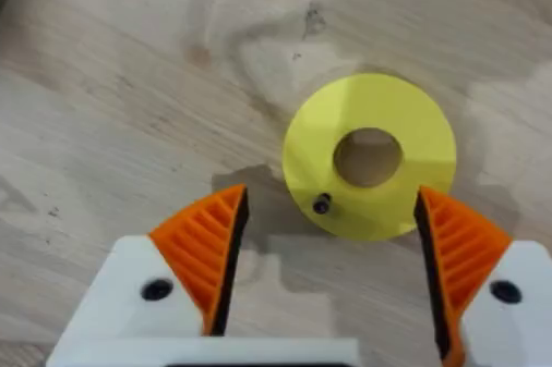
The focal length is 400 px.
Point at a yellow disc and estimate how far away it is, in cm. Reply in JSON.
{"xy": [366, 100], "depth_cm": 20.2}
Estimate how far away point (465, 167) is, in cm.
22.6
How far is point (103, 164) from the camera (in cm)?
23.3
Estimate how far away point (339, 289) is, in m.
0.25
